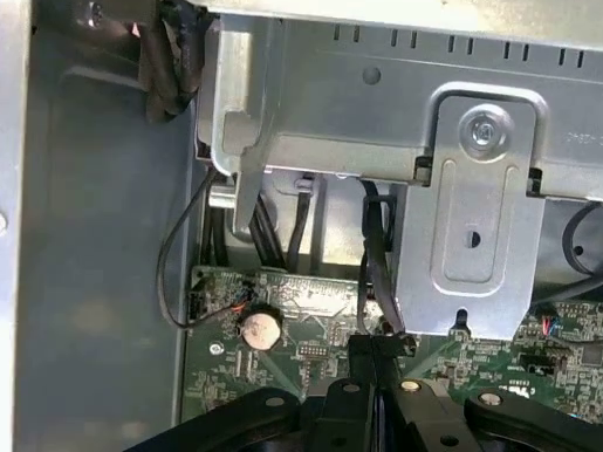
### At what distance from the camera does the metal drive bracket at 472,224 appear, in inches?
6.3 inches

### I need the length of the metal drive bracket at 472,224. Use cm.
7.3 centimeters

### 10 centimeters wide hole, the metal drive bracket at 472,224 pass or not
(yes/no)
yes

